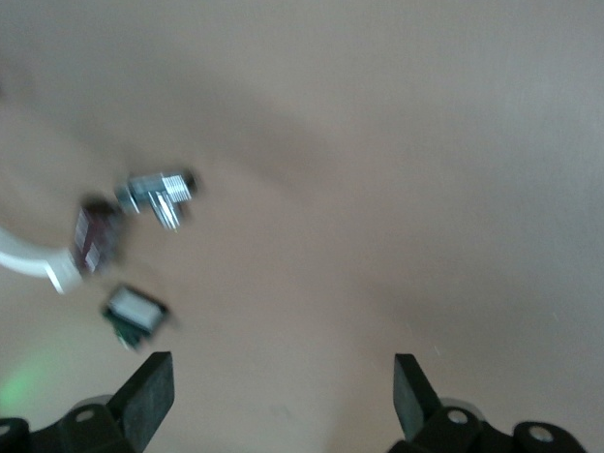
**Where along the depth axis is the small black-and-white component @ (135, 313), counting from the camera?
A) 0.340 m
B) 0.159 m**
A

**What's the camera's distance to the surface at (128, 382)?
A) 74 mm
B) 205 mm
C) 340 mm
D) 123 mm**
D

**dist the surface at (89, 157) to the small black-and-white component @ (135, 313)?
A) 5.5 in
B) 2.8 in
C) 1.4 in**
A

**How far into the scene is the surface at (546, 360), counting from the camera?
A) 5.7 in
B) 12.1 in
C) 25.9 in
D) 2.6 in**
B

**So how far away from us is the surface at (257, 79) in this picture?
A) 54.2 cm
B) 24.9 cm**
B

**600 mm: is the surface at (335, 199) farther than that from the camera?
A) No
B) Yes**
A

